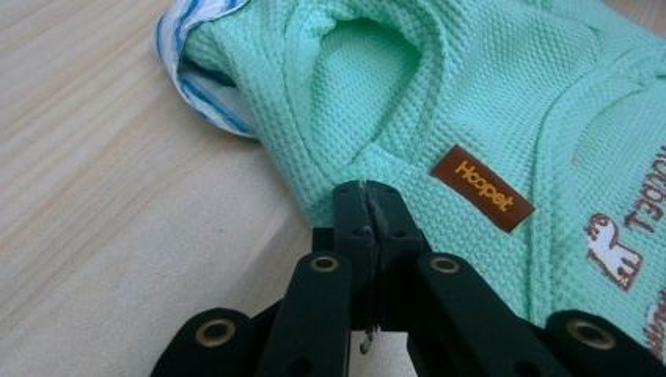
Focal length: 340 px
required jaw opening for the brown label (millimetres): 10
